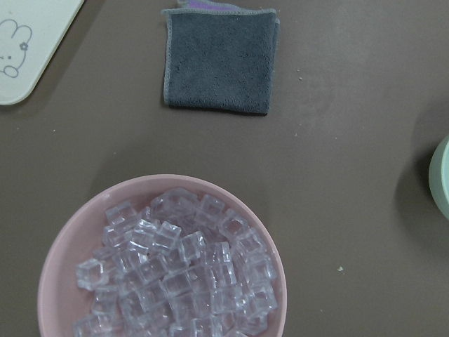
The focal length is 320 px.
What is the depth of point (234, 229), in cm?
29.1
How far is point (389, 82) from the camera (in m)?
0.39
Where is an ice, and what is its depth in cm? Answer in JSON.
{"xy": [91, 275], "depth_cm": 30.2}
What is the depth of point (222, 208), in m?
0.29
